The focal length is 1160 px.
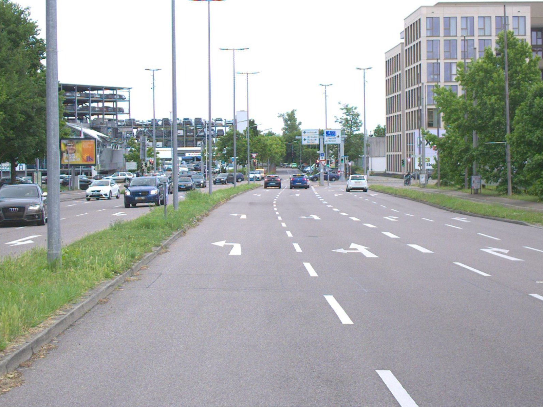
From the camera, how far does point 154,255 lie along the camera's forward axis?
823 inches

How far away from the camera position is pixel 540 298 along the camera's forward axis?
15.7m

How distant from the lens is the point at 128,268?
17.1 metres

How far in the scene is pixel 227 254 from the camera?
23.3m

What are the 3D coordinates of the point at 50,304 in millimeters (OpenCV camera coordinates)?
(-2243, 1018, 11802)

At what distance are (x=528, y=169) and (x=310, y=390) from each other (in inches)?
2641

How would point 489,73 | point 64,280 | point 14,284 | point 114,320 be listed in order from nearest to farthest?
point 114,320, point 14,284, point 64,280, point 489,73

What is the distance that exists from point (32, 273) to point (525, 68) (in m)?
61.7

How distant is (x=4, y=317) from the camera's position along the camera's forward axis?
11.0 meters

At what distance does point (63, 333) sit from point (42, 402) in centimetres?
317

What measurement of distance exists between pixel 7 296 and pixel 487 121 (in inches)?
2489

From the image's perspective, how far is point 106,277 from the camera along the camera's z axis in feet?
50.5

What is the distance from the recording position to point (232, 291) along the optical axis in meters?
15.9

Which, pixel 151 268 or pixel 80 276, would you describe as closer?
pixel 80 276

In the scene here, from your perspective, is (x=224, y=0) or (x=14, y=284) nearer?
(x=14, y=284)

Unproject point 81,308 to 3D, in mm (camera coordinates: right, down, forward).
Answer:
(-2050, 1129, 12508)

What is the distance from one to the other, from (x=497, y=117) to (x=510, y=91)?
1.81 metres

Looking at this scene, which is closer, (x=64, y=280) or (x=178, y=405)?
(x=178, y=405)

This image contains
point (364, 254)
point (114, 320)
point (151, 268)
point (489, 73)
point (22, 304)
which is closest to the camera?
point (22, 304)

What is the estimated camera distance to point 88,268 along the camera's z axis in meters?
16.4

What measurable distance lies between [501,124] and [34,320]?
64.1 metres

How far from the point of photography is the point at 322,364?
991 cm

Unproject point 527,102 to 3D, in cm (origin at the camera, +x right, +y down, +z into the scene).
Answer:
(1604, -630, 7297)
